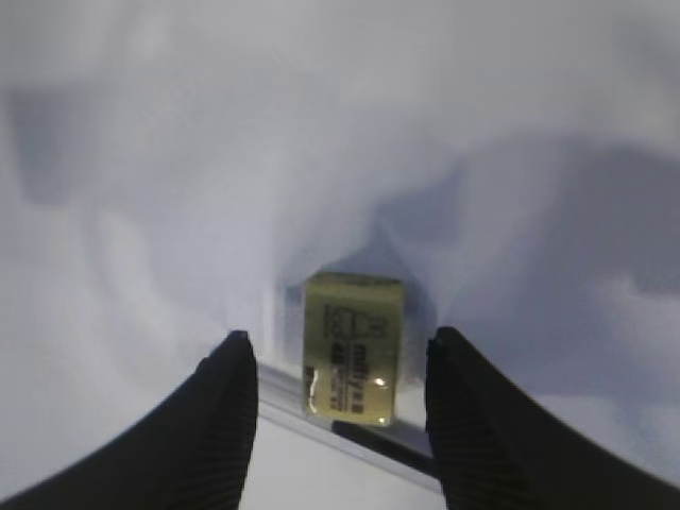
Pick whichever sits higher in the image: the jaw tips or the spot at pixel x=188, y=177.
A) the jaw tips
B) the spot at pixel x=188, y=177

B) the spot at pixel x=188, y=177

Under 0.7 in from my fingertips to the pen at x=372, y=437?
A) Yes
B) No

B) No

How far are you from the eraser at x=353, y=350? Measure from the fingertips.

0.6 cm

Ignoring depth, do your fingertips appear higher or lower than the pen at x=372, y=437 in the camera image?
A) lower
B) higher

B) higher

